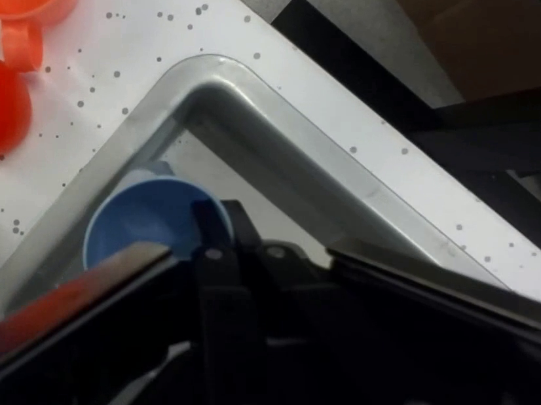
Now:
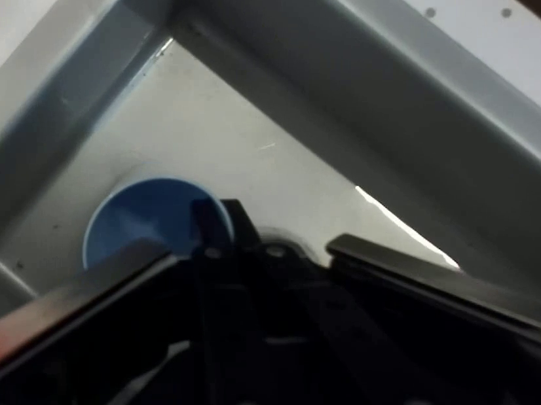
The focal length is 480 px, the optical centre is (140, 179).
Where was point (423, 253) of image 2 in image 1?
hidden
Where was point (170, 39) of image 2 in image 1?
[182, 130]
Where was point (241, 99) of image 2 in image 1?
[232, 173]
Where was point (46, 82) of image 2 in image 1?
[98, 189]
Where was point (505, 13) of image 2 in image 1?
[404, 149]
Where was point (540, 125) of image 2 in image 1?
[422, 225]
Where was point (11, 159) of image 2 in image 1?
[72, 231]
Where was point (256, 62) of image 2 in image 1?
[244, 148]
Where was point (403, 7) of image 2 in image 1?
[335, 142]
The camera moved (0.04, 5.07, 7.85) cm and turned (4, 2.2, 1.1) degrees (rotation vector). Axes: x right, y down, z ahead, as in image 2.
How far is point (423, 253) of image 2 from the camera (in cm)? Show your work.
In image 1: hidden, so can't triangulate
Depth by eye ≈ 20.7 cm
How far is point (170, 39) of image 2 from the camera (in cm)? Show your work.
In image 1: (182, 130)
Lens distortion: small
Corrected for the turn = (182, 130) rotated by (-4, -2.2, -1.1) degrees = (163, 163)
Disparity in y = 163 - 39 = 124 px
Pixels from centre = 163 - 179 = -16 px
Depth = (focal length · move down - pixels from centre · move ahead) / disparity = (480 · 5.07 - (-16) · 7.85) / 124 = (2433.6 - (-125.6)) / 124 = 2559.2 / 124 = 20.6 cm
